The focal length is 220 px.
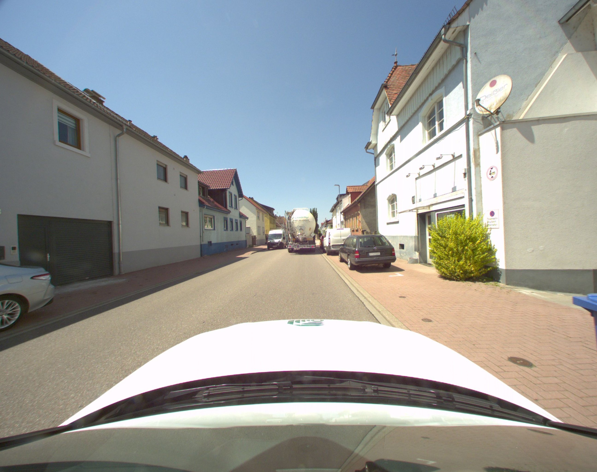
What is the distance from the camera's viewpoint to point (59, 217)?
7.88m

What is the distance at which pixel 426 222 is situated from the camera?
1004 centimetres

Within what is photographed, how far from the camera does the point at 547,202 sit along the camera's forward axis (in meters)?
5.83

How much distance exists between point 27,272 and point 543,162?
9.81 metres

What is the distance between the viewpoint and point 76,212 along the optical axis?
8.38 meters

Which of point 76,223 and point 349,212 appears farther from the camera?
point 349,212

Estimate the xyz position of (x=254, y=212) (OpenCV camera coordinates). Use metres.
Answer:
(-8.62, -3.89, 40.03)

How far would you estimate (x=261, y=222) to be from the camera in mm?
44371

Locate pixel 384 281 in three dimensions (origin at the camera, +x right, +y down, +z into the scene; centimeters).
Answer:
(253, 143, 690)

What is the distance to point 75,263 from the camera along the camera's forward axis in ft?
27.6

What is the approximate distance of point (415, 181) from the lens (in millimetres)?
10209

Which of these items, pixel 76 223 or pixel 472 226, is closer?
pixel 472 226

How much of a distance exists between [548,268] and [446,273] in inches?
90.9

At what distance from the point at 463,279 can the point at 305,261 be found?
816 centimetres

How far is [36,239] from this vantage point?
285 inches

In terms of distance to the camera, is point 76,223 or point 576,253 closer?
point 576,253

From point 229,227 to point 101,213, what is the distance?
632 inches

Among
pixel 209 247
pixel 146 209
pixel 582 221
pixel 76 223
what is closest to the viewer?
pixel 582 221

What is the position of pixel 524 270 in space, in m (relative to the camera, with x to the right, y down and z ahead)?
(5.83, 0.94, 5.88)

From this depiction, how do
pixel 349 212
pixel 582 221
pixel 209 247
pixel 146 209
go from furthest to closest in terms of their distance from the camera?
pixel 349 212, pixel 209 247, pixel 146 209, pixel 582 221

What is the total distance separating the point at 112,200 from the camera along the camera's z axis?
10.0 meters

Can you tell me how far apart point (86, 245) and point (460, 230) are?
13403 mm

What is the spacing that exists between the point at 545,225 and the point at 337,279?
5.74 m
